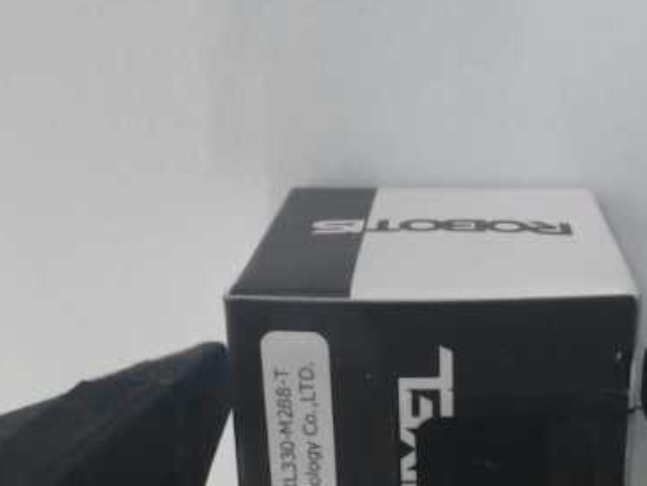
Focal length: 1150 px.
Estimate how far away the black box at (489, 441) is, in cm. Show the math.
Actual size ≈ 4.7 cm
Edge pixels: (237, 443), (627, 441)
Size in pixels = √((627 − 237)² + (443 − 441)²) = 390 px
Depth = focal length × actual size ÷ size in pixels = 1150 × 4.7 ÷ 390 = 13.9 cm
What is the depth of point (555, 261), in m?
0.143
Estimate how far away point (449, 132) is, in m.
0.176
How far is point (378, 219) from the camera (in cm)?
16.3
